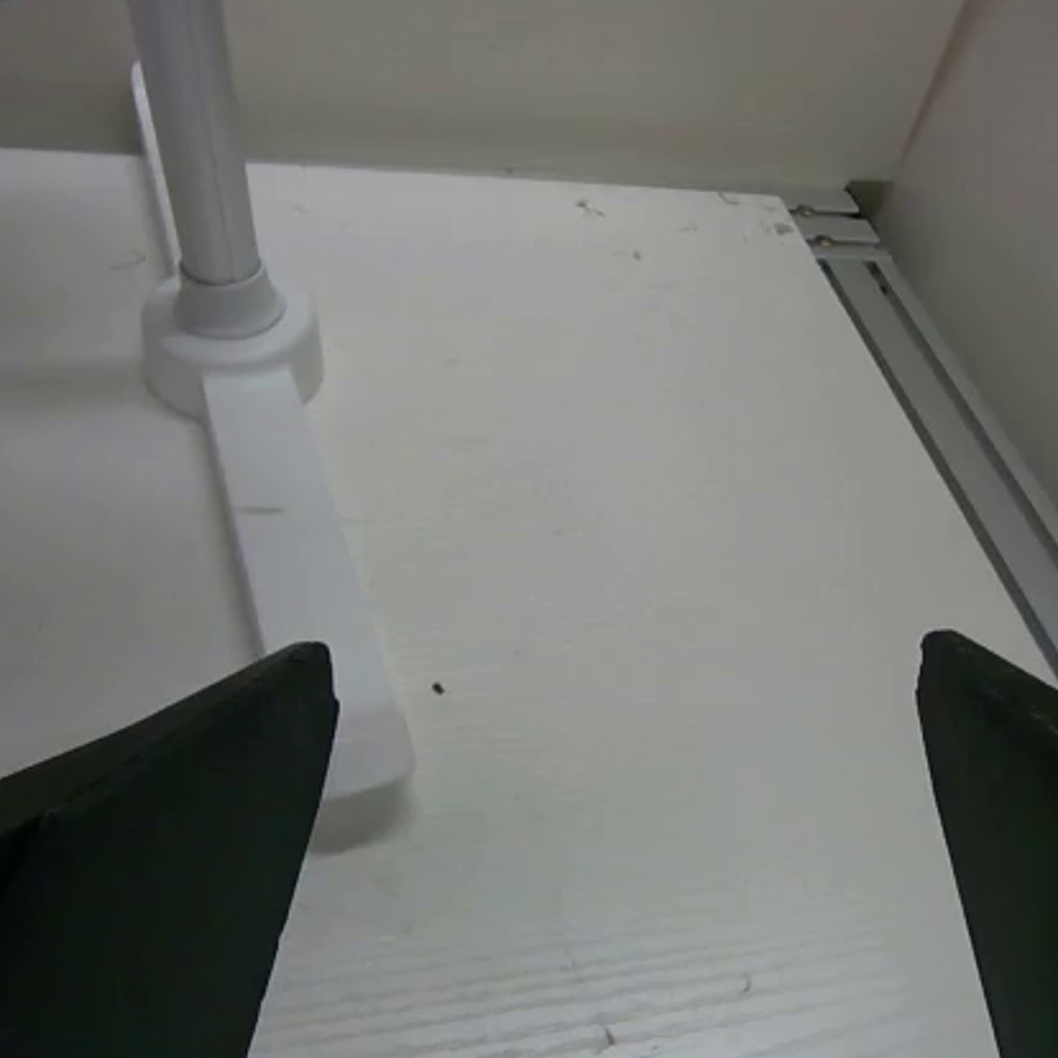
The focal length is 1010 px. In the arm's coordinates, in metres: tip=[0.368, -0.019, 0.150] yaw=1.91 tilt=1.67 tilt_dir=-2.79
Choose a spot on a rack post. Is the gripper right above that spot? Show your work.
Rack post: at (198, 113)
Where the gripper would land: (538, 1000)
Gap right in the image ≈ -0.123 m
Gap up in the image ≈ 0.192 m
Image right, in the arm's axes = (cos(yaw), sin(yaw)) = (cos(1.91), sin(1.91)) = (-0.333, 0.943)
Image up, in the arm's axes = (-sin(yaw), cos(yaw)) = (-0.943, -0.333)
Move = gap right × image right + gap up × image up = -0.123 × (-0.333, 0.943) + 0.192 × (-0.943, -0.333) = (-0.140, -0.180) m
New position = tip + move = (0.368, -0.019) + (-0.140, -0.180) = (0.228, -0.199) m
Distance to move = √((-0.140)² + (-0.180)²) = 0.228 m
Lined up (within 0.02 m)? 0.228 ≥ 0.02, so no
